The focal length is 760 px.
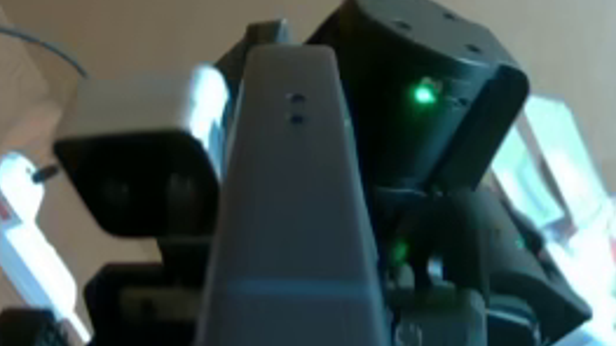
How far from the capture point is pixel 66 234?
77.5 centimetres

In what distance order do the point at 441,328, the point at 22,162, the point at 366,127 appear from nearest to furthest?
the point at 441,328, the point at 366,127, the point at 22,162

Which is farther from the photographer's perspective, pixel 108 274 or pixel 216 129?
pixel 108 274

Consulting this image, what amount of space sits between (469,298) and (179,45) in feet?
2.505

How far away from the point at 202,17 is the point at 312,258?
85.0 cm

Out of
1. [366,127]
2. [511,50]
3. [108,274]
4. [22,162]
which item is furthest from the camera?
[511,50]

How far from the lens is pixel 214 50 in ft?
2.991

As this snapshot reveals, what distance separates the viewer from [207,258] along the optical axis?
8.55 inches

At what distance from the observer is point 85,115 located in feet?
0.611

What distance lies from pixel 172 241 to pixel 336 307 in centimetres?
14.4

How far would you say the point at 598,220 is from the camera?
1.039 metres

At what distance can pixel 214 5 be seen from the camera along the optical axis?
0.895 meters

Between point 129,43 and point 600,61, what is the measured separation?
571 millimetres

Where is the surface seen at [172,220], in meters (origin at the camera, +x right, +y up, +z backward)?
(-0.037, -0.013, -0.203)

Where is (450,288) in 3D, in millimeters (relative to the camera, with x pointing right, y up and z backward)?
(35, -30, -195)

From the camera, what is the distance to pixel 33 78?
2.878ft

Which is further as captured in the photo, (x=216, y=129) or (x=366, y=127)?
(x=366, y=127)

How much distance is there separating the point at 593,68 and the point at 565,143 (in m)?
0.095

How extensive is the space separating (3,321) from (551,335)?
21.4 cm

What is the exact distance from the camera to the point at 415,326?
0.599 ft

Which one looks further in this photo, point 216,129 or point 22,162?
point 22,162

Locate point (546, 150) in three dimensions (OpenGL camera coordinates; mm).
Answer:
(295, 25, -993)

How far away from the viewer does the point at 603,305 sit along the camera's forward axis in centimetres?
35.7
